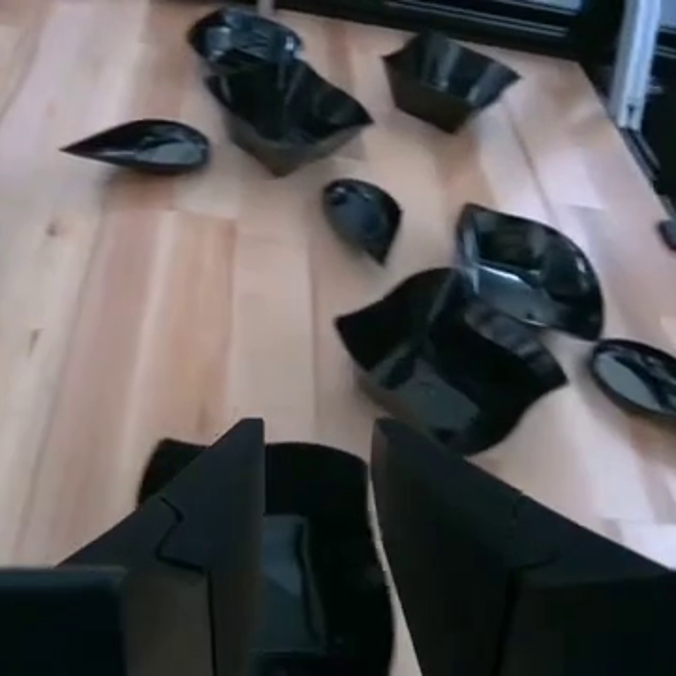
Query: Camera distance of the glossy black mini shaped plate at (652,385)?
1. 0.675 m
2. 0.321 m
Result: 2. 0.321 m
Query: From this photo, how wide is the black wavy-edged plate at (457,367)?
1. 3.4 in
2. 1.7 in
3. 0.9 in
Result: 1. 3.4 in
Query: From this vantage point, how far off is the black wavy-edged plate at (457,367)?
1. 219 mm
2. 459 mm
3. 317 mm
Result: 3. 317 mm
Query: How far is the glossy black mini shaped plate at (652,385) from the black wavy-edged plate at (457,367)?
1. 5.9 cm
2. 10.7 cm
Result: 2. 10.7 cm
